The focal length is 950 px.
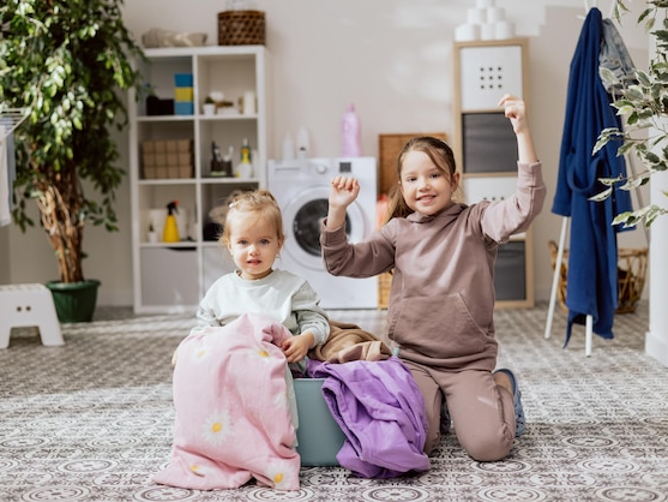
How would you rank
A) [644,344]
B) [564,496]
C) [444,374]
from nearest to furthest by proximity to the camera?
[564,496], [444,374], [644,344]

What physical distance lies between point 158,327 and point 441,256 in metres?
2.65

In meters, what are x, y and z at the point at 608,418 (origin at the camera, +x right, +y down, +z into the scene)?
(0.76, 0.46, 2.63)

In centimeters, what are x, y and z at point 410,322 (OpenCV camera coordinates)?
(19, 18, 240)

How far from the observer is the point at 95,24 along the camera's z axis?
4.50m

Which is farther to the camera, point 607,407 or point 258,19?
point 258,19

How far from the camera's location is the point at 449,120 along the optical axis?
221 inches

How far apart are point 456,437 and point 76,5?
9.86 feet

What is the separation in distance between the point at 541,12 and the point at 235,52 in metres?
1.79

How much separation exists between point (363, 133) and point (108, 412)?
317 centimetres

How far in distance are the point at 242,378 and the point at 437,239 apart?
654 millimetres

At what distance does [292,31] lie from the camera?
5.65 meters

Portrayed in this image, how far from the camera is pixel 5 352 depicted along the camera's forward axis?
399 cm

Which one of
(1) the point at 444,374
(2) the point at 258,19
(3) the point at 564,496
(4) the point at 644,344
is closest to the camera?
(3) the point at 564,496

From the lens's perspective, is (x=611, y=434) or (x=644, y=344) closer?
(x=611, y=434)

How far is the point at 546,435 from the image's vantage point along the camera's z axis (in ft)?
8.06

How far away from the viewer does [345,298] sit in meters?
5.34

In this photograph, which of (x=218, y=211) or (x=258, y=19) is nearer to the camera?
(x=218, y=211)

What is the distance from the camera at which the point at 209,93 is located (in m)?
5.68

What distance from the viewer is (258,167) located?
5.43 meters

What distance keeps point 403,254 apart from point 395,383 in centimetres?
40

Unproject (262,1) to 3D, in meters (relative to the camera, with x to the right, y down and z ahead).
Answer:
(-0.43, -1.47, 5.64)

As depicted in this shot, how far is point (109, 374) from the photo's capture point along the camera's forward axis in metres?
3.49
